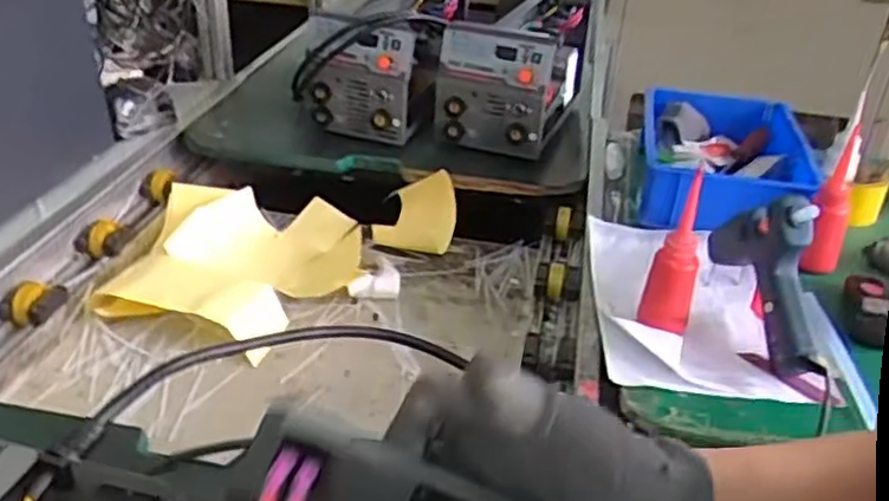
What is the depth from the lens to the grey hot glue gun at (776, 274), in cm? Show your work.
Edges: (775, 199), (788, 376)
Physical span across the line of sight ≈ 16.8 cm
Span in pixels = sqrt((788 - 775)^2 + (376 - 199)^2) = 177 px
Focal length ≈ 790 px
Depth = focal length * physical span / span in pixels = 790 * 16.8 / 177 = 75.0 cm
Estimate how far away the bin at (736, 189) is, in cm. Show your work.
Edges: (642, 174), (822, 174)
Physical span across the line of sight ≈ 23.5 cm
Span in pixels = 822 - 642 = 180 px
Depth = focal length * physical span / span in pixels = 790 * 23.5 / 180 = 103.1 cm
